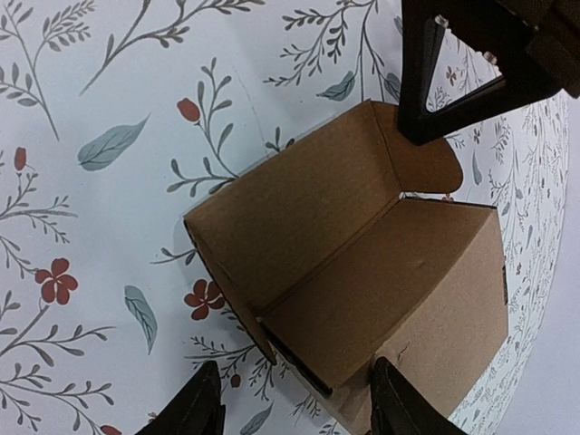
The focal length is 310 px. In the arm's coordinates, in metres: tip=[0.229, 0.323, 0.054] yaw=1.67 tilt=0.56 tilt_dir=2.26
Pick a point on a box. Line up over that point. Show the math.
Box: pixel (347, 272)
Where the gripper would land: (249, 324)
Error right in the image ≈ 0.044 m
Error up in the image ≈ 0.021 m
Image right, in the arm's axes = (cos(yaw), sin(yaw)) = (cos(1.67), sin(1.67)) = (-0.099, 0.995)
Image up, in the arm's axes = (-sin(yaw), cos(yaw)) = (-0.995, -0.099)
Move = error right * image right + error up * image up = 0.044 * (-0.099, 0.995) + 0.021 * (-0.995, -0.099) = (-0.025, 0.042) m
Goal = tip + move = (0.229, 0.323) + (-0.025, 0.042) = (0.204, 0.365) m
Distance to move = sqrt((-0.025)^2 + 0.042^2) = 0.049 m
Already lined up (within 0.02 m)? 0.049 >= 0.02, so no
